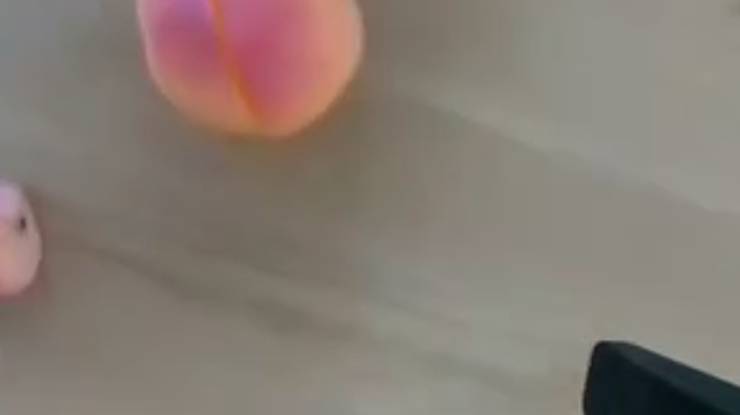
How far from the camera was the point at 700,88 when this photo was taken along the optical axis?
247 mm

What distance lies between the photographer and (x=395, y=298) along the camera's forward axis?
230 mm

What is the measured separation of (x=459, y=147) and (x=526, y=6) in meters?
0.041

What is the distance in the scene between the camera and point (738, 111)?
250 millimetres

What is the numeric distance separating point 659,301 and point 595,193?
36 millimetres

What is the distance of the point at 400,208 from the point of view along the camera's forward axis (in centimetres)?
22.9

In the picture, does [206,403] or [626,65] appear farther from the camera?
[626,65]

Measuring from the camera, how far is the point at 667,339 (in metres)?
0.248

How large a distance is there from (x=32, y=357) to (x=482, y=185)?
13.0 centimetres

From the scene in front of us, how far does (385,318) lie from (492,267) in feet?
0.108

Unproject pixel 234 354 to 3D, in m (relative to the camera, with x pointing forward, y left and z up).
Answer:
(0.220, 0.037, -0.040)

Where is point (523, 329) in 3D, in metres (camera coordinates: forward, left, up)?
(0.239, -0.041, -0.034)

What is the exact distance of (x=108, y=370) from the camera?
0.213 meters

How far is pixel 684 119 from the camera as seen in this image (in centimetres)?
24.6

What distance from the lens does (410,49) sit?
22.8 centimetres

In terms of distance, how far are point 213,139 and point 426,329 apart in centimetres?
7.8

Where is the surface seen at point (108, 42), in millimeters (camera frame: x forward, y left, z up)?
(209, 68, 43)

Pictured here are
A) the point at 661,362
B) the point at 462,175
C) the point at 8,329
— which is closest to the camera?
the point at 661,362

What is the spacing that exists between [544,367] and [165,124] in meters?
0.124

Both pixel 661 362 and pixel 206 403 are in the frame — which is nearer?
pixel 661 362

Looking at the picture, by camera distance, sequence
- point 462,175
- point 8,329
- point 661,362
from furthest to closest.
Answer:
1. point 462,175
2. point 8,329
3. point 661,362

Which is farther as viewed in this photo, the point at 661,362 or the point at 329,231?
the point at 329,231

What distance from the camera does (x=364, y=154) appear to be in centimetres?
22.6
